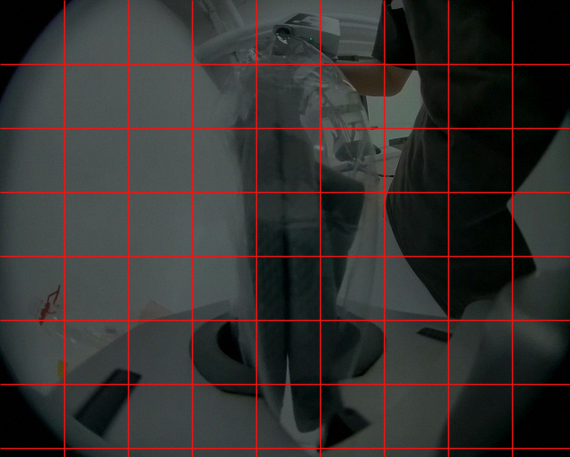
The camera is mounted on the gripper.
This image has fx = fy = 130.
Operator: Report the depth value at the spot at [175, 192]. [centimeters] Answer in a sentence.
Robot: The depth of the spot at [175, 192] is 41.1 cm.
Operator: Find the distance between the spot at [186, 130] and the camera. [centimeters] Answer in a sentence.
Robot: The camera is separated from the spot at [186, 130] by 51.0 cm.
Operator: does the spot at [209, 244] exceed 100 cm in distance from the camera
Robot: no
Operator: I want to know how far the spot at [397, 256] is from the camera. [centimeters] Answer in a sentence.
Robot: The spot at [397, 256] has a depth from the camera of 22.7 cm.
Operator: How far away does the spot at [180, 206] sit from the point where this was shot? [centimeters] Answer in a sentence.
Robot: Along the camera's viewing axis, the spot at [180, 206] is 42.2 cm out.
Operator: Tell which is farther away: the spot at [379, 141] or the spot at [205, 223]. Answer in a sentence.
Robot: Out of the spot at [379, 141] and the spot at [205, 223], the one further from the camera is the spot at [379, 141].
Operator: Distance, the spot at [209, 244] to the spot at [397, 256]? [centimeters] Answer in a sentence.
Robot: The real-world distance between the spot at [209, 244] and the spot at [397, 256] is approximately 54.7 cm.
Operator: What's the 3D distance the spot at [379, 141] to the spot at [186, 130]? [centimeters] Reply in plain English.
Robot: Straight-line distance, the spot at [379, 141] to the spot at [186, 130]: 263.1 cm.
